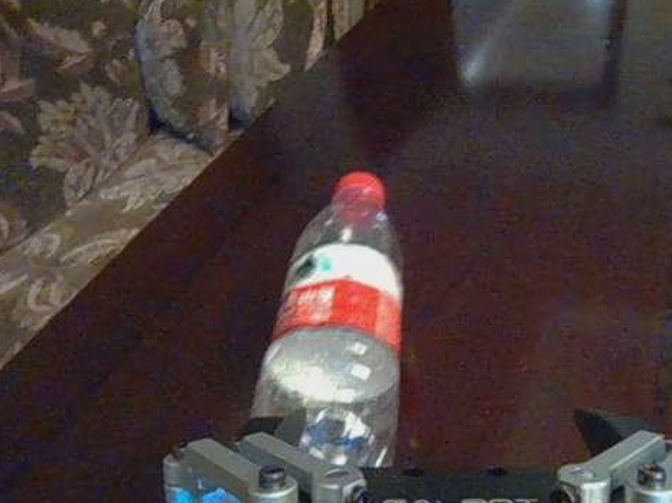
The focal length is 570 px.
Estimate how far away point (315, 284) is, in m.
0.269
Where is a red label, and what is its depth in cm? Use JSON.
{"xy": [342, 301], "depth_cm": 26.0}
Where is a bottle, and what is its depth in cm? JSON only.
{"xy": [329, 366], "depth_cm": 23.9}
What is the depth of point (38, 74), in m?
1.179
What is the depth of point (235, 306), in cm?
36.7
